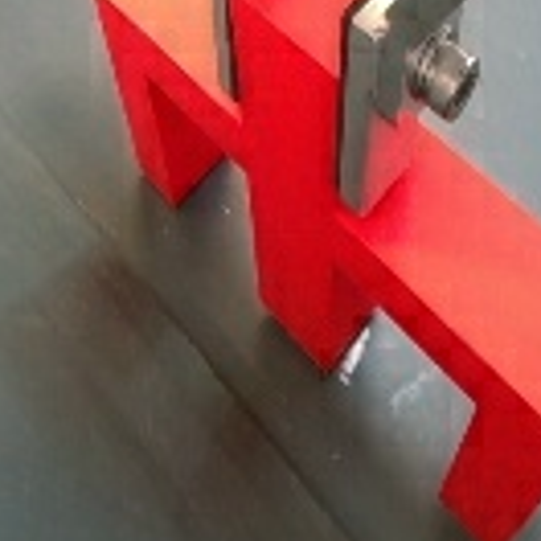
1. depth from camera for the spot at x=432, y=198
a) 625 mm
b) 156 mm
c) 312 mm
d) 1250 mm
b
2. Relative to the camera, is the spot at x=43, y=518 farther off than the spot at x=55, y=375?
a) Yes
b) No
b
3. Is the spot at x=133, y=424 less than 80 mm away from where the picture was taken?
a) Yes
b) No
b
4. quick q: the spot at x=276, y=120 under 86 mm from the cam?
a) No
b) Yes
a
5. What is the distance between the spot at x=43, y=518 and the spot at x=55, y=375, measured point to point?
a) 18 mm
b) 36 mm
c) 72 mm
b
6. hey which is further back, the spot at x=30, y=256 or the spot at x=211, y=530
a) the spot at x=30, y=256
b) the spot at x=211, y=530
a
